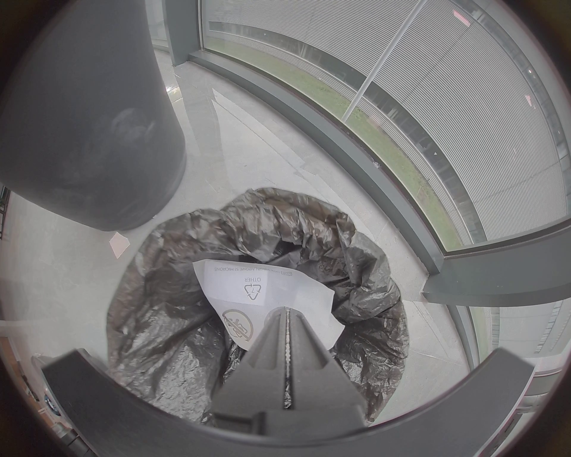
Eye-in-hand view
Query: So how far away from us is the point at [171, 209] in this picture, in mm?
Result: 294
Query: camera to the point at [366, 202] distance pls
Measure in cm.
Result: 39.4
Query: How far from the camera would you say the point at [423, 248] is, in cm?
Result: 36.6
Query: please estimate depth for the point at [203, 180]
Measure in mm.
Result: 325
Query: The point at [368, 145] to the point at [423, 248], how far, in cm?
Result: 35.0
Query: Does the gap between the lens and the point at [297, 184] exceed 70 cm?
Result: Nope
